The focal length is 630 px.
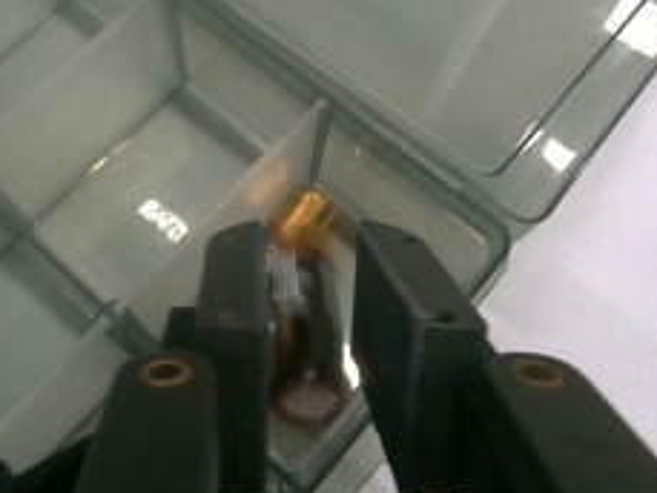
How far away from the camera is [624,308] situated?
0.172 metres

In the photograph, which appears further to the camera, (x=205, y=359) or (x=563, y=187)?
(x=563, y=187)

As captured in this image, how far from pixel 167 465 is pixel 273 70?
14.8 cm

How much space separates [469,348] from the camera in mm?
75

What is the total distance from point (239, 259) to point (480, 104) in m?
0.120

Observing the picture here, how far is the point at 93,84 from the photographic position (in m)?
0.143

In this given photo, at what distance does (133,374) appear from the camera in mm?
67

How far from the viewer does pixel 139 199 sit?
0.167 m

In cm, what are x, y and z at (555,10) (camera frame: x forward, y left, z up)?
(20.0, -6.8, 7.2)

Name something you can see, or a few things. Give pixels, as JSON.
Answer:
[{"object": "battery", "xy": [299, 322]}]

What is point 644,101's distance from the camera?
0.633 feet

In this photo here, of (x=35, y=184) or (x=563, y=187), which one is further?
(x=563, y=187)

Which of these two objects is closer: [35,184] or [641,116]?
[35,184]

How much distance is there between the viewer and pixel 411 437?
3.03 inches

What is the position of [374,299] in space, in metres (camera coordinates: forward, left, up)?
(0.089, -0.006, -0.007)

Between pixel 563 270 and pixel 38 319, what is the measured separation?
5.45 inches

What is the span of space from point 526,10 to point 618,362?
0.107 metres

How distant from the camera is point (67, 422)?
131 millimetres
